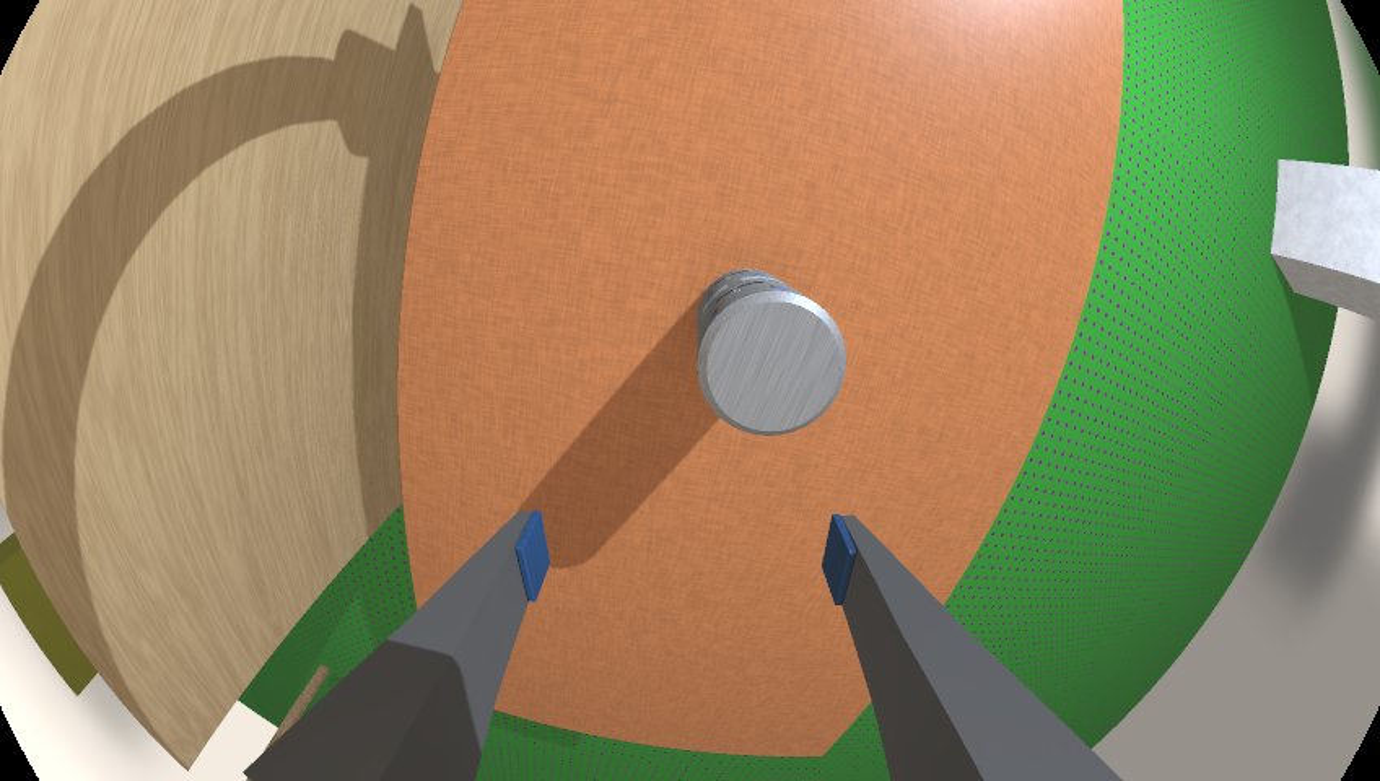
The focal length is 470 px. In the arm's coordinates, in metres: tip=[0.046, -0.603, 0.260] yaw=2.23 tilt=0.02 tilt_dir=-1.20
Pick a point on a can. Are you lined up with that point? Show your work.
Can: at (767, 353)
Going straight down, the gripper lands at: (693, 340)
Gap right in the image ≈ 0.032 m
Gap up in the image ≈ 0.023 m (as if seen from straight overhead; perspective puts the point's pixel below the landing spot)
Image right, in the arm's axes = (cos(yaw), sin(yaw)) = (cos(2.23), sin(2.23)) = (-0.612, 0.790)
Image up, in the arm's axes = (-sin(yaw), cos(yaw)) = (-0.790, -0.612)
Move = gap right × image right + gap up × image up = 0.032 × (-0.612, 0.790) + 0.023 × (-0.790, -0.612) = (-0.038, 0.011) m
Goal = tip + move = (0.046, -0.603) + (-0.038, 0.011) = (0.008, -0.592) m
Length of the move = √((-0.038)² + 0.011²) = 0.040 m
Lined up (within 0.02 m)? 0.040 ≥ 0.02, so no
